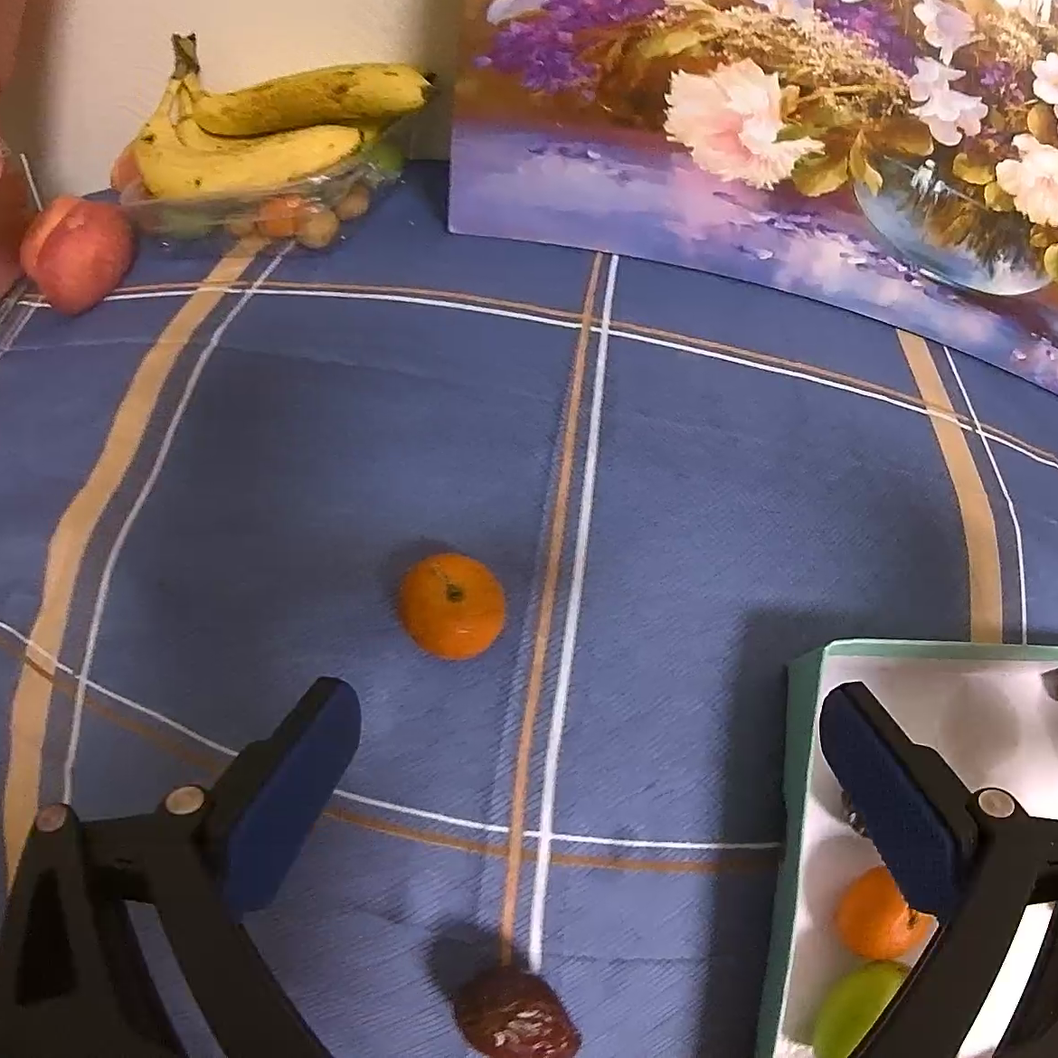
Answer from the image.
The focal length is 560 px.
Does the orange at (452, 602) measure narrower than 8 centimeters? Yes
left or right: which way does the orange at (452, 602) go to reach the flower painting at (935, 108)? Right
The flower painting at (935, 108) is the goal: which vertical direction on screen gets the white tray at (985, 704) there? Up
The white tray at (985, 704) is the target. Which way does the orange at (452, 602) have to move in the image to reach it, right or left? Right
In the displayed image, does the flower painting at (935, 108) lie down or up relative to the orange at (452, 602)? Up
